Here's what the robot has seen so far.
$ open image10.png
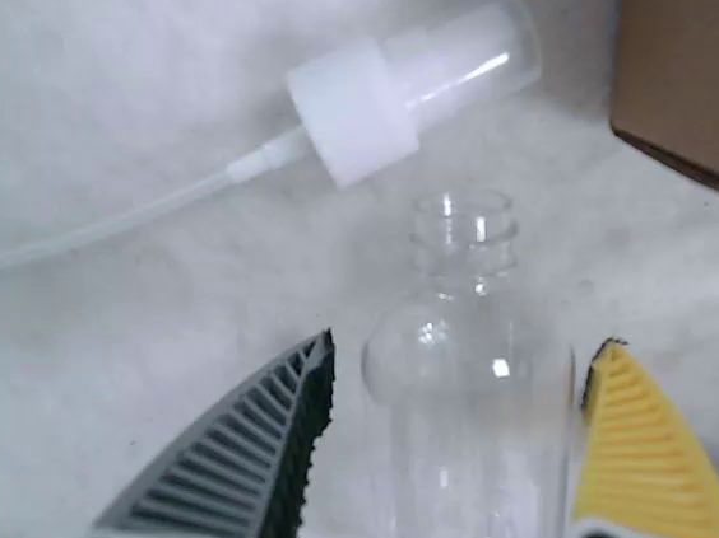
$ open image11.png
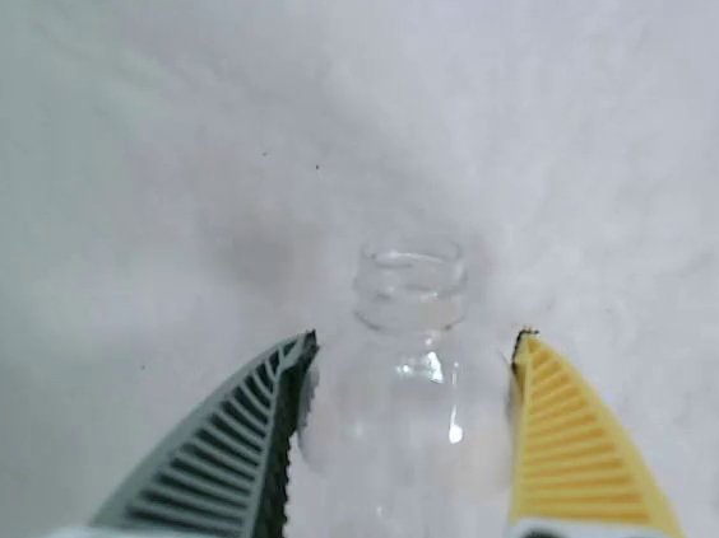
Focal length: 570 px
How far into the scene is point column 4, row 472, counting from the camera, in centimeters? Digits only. 15.2
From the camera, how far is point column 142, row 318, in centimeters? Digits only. 14.3
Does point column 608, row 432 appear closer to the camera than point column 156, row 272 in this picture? yes
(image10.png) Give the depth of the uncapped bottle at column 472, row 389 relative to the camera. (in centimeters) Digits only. 12.9
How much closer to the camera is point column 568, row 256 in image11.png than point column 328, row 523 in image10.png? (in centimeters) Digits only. 2.5
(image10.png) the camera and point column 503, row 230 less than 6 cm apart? no
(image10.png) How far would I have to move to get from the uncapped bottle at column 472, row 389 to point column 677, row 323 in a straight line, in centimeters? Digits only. 5.1
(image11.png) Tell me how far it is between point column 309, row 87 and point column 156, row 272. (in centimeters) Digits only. 5.7
